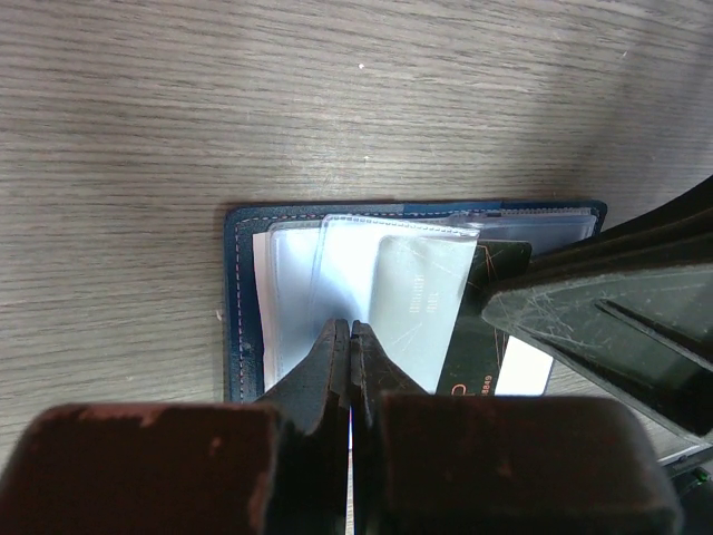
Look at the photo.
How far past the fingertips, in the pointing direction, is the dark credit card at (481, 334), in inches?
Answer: approx. 0.4 inches
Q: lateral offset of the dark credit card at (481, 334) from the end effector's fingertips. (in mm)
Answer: right: 53 millimetres
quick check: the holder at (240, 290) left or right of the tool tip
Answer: left
